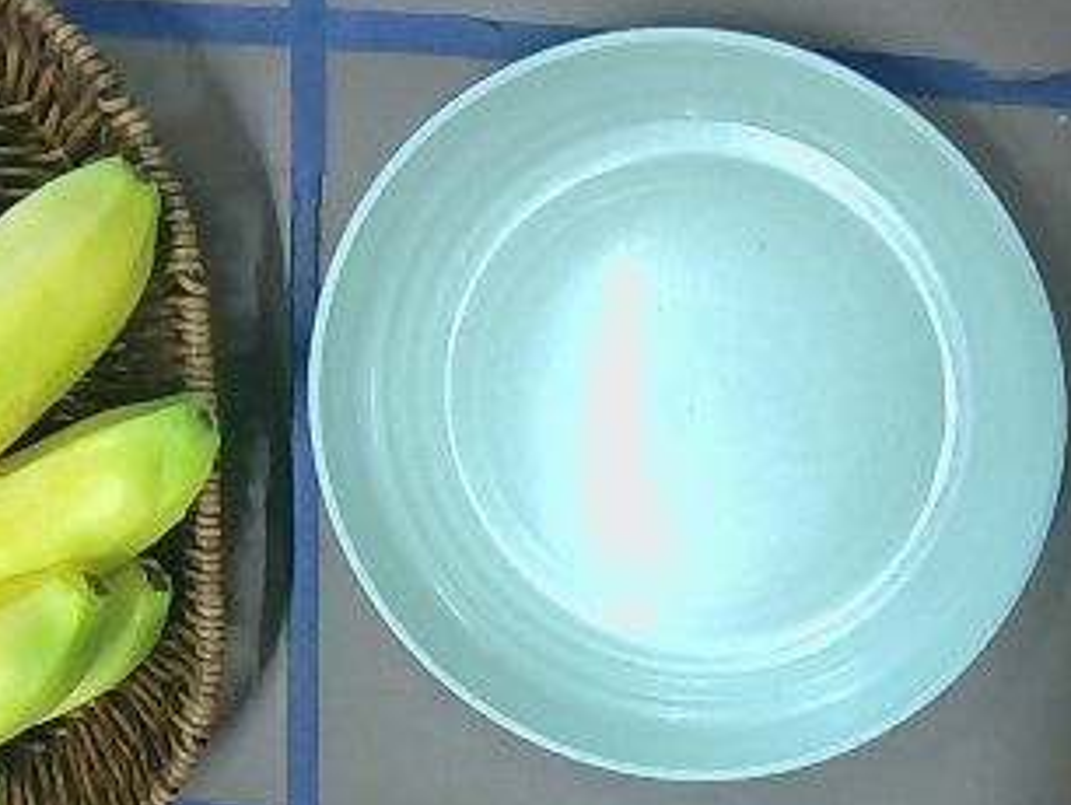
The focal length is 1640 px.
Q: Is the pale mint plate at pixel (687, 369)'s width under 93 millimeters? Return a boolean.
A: False
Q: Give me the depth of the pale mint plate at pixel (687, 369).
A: Approximately 434 millimeters
